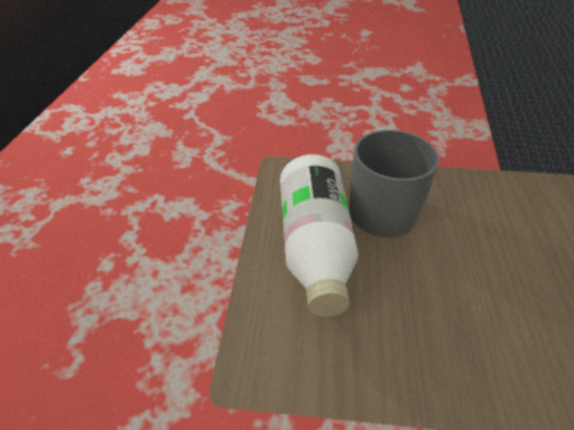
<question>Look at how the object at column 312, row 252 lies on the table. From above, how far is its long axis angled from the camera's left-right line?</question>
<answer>around 87 deg</answer>
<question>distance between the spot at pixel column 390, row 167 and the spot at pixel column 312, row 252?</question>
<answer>around 15.0 cm</answer>
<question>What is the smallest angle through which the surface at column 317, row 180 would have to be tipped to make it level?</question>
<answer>around 4 deg</answer>
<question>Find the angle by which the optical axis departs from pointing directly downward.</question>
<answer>around 45 deg</answer>
